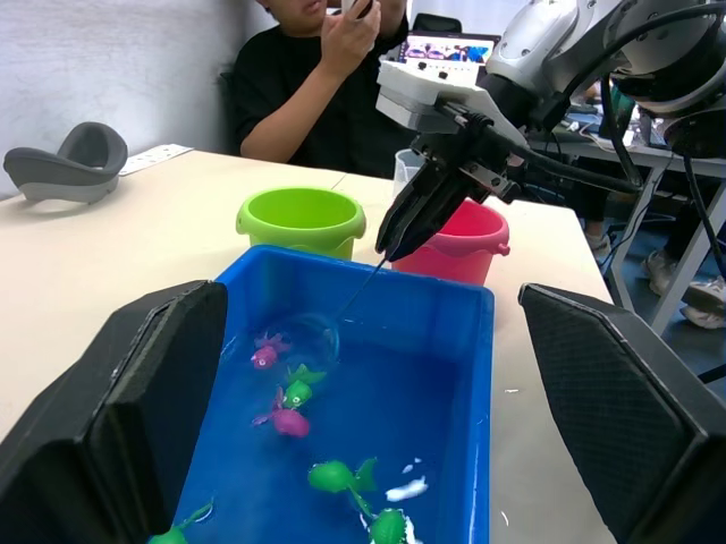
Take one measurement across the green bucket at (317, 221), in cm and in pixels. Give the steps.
Actual span ≈ 11.0 cm
Edge pixels: (239, 209), (365, 229)
Span in the image = √((365 - 239)² + (229 - 209)²) = 128 px
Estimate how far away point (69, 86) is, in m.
0.664
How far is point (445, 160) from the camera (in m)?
0.263
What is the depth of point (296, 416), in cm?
27.8
